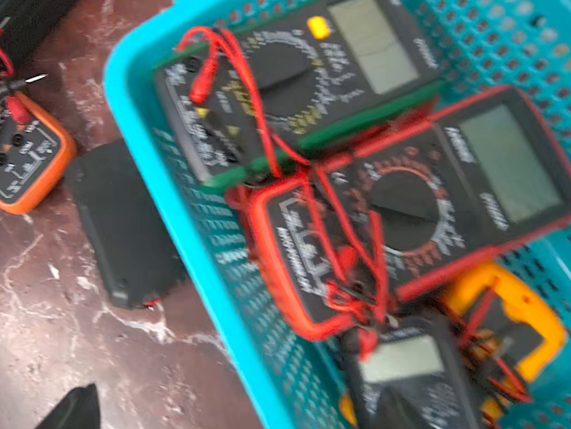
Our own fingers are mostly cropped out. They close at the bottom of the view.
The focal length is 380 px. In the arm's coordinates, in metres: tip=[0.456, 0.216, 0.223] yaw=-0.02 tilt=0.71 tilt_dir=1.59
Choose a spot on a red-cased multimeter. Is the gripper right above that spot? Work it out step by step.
Red-cased multimeter: at (432, 206)
Where the gripper would land: (239, 348)
Offset right in the picture ≈ 0.111 m
Offset up in the picture ≈ 0.070 m
Picture right, in the arm's axes = (cos(yaw), sin(yaw)) = (cos(-0.02), sin(-0.02)) = (1.000, -0.020)
Picture up, in the arm's axes = (-sin(yaw), cos(yaw)) = (0.020, 1.000)
Move = offset right × picture right + offset up × picture up = 0.111 × (1.000, -0.020) + 0.070 × (0.020, 1.000) = (0.112, 0.068) m
Goal = tip + move = (0.456, 0.216) + (0.112, 0.068) = (0.568, 0.284) m
Distance to move = √(0.112² + 0.068²) = 0.131 m
Lined up (within 0.02 m)? 0.131 ≥ 0.02, so no
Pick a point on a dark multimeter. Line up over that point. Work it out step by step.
Dark multimeter: at (408, 363)
Where the gripper would land: (239, 348)
Offset right in the picture ≈ 0.095 m
Offset up in the picture ≈ -0.011 m
Picture right, in the arm's axes = (cos(yaw), sin(yaw)) = (cos(-0.02), sin(-0.02)) = (1.000, -0.020)
Picture up, in the arm's axes = (-sin(yaw), cos(yaw)) = (0.020, 1.000)
Move = offset right × picture right + offset up × picture up = 0.095 × (1.000, -0.020) + (-0.011) × (0.020, 1.000) = (0.095, -0.013) m
Goal = tip + move = (0.456, 0.216) + (0.095, -0.013) = (0.551, 0.203) m
Distance to move = √(0.095² + (-0.013)²) = 0.096 m
Already lined up (within 0.02 m)? 0.096 ≥ 0.02, so no
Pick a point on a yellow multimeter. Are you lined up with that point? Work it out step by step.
Yellow multimeter: at (520, 318)
Where the gripper would land: (239, 348)
Offset right in the picture ≈ 0.175 m
Offset up in the picture ≈ 0.011 m
Picture right, in the arm's axes = (cos(yaw), sin(yaw)) = (cos(-0.02), sin(-0.02)) = (1.000, -0.020)
Picture up, in the arm's axes = (-sin(yaw), cos(yaw)) = (0.020, 1.000)
Move = offset right × picture right + offset up × picture up = 0.175 × (1.000, -0.020) + 0.011 × (0.020, 1.000) = (0.175, 0.007) m
Goal = tip + move = (0.456, 0.216) + (0.175, 0.007) = (0.631, 0.223) m
Distance to move = √(0.175² + 0.007²) = 0.175 m
Lined up (within 0.02 m)? 0.175 ≥ 0.02, so no
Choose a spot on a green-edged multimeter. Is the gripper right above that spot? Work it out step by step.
Green-edged multimeter: at (313, 71)
Where the gripper would land: (239, 348)
Offset right in the picture ≈ 0.044 m
Offset up in the picture ≈ 0.144 m
Picture right, in the arm's axes = (cos(yaw), sin(yaw)) = (cos(-0.02), sin(-0.02)) = (1.000, -0.020)
Picture up, in the arm's axes = (-sin(yaw), cos(yaw)) = (0.020, 1.000)
Move = offset right × picture right + offset up × picture up = 0.044 × (1.000, -0.020) + 0.144 × (0.020, 1.000) = (0.047, 0.143) m
Goal = tip + move = (0.456, 0.216) + (0.047, 0.143) = (0.503, 0.359) m
Distance to move = √(0.047² + 0.143²) = 0.151 m
Lined up (within 0.02 m)? 0.151 ≥ 0.02, so no
